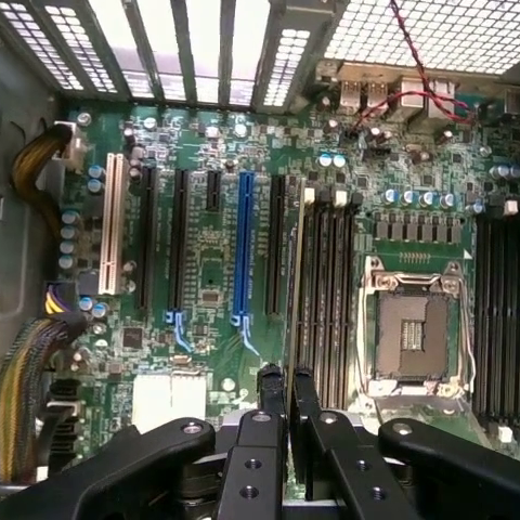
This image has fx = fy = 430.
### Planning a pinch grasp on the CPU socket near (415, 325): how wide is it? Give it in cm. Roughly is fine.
Approximately 5 cm.

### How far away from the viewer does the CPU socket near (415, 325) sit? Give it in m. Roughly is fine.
Approximately 0.28 m.

